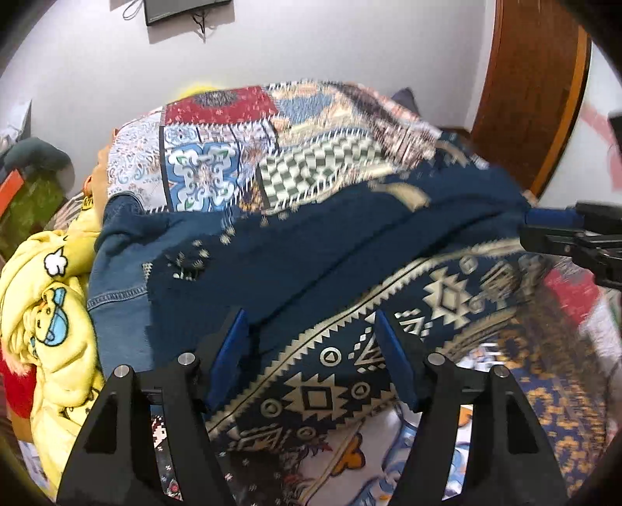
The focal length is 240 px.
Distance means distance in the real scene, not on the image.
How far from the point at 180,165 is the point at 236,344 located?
334mm

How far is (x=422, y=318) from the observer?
4.92 inches

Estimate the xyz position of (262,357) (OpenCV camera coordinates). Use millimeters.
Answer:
(-26, 57, 117)

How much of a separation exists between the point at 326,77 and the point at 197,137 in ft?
3.608

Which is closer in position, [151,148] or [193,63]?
[151,148]

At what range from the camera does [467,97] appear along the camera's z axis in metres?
1.390

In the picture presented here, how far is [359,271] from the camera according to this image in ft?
0.447

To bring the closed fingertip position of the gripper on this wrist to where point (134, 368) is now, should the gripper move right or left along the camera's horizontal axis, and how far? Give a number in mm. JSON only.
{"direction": "left", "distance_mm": 173}

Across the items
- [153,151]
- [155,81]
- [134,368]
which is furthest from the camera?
[155,81]

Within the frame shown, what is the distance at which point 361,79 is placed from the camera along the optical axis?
113.1cm

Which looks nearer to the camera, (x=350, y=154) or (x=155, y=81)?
(x=350, y=154)

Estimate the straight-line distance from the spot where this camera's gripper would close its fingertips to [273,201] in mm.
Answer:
207

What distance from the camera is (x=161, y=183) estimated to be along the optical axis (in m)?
0.307

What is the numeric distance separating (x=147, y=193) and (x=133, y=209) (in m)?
0.061

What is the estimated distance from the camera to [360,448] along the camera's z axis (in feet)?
0.391

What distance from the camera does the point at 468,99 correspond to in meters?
1.409

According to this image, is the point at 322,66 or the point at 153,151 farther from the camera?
the point at 322,66

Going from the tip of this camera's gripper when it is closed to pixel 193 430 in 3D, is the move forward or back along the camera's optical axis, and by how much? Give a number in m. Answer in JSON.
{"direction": "back", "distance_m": 0.087}

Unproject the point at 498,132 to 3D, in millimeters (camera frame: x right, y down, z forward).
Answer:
(1529, -964, 1301)

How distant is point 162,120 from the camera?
1.122 feet

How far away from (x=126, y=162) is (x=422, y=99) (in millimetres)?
1820

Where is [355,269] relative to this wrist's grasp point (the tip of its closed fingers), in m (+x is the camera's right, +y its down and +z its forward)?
(0.026, -0.024, 0.006)

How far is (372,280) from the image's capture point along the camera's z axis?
13.5cm

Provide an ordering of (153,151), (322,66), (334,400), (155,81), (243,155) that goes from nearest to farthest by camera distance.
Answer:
1. (334,400)
2. (153,151)
3. (243,155)
4. (155,81)
5. (322,66)

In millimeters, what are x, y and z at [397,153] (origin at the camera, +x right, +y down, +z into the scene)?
(161, -181, 395)

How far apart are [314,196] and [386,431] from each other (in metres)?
0.267

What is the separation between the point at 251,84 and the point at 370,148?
101.5cm
